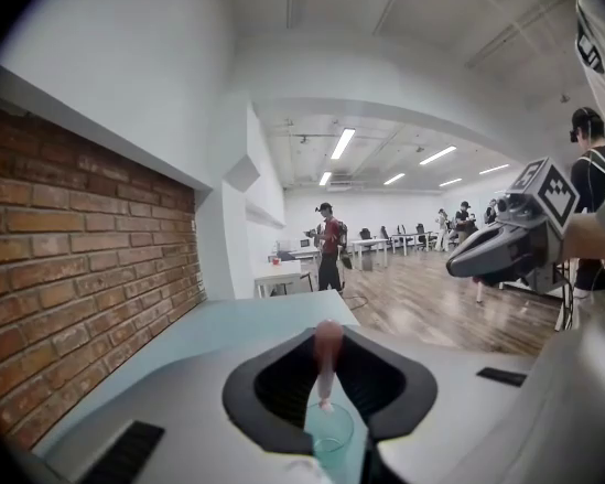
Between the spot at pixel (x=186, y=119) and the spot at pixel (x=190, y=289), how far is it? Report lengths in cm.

It's about 82.8 centimeters.

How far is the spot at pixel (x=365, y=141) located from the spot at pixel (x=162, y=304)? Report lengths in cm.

Straight line: 395.0 centimeters.

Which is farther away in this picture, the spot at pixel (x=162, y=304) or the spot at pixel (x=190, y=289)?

The spot at pixel (x=190, y=289) is further.

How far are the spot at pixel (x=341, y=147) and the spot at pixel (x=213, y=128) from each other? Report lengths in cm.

Close to 268.8 centimeters.

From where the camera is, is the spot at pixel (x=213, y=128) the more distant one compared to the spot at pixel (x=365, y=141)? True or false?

false

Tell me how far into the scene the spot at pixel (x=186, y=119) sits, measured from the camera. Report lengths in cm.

About 59.0 centimeters from the camera.

